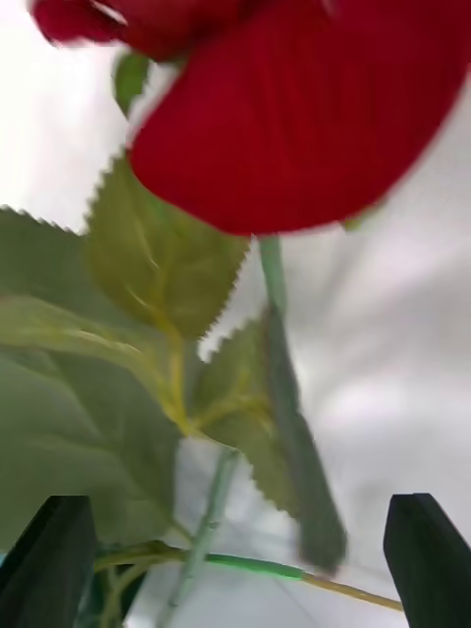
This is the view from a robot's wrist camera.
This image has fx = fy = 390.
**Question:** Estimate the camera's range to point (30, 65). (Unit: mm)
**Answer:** I'd say 116 mm.

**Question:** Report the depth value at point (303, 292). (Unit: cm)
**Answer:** It's 11.1 cm away.

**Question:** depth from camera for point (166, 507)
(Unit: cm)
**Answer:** The camera is 13.9 cm from point (166, 507).

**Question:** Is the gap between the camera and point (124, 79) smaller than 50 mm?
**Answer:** No.

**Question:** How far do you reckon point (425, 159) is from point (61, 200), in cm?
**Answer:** Somewhere around 10.9 cm.

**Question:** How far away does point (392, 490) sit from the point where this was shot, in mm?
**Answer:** Roughly 122 mm from the viewpoint.

